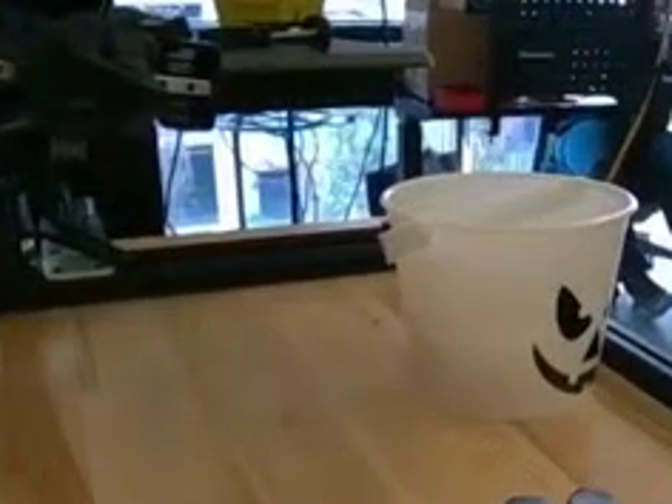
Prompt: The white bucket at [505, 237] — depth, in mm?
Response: 476 mm

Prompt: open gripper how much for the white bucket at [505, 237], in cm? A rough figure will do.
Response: 12 cm

